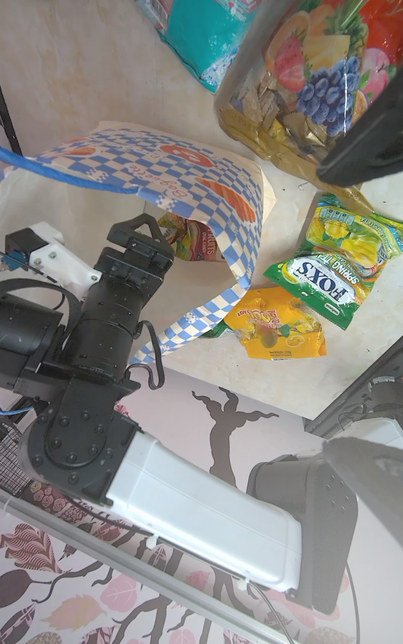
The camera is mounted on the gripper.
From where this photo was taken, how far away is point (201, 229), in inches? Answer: The depth is 16.0 inches.
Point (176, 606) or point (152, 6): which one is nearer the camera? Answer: Point (152, 6) is the nearer one.
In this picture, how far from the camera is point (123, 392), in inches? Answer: I'd estimate 9.5 inches.
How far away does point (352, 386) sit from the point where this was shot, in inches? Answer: The depth is 23.9 inches.
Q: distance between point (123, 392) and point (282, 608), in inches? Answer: 24.7 inches
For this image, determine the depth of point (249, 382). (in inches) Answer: I'd estimate 28.7 inches.
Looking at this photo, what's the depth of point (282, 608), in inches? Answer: Maybe 21.7 inches.
